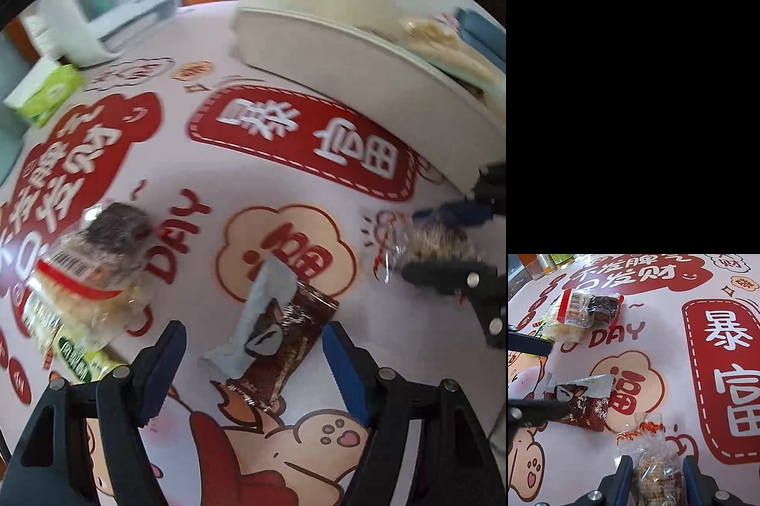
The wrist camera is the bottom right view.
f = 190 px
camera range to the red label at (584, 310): 220 millimetres
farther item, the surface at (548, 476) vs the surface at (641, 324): the surface at (641, 324)
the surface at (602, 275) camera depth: 355 millimetres
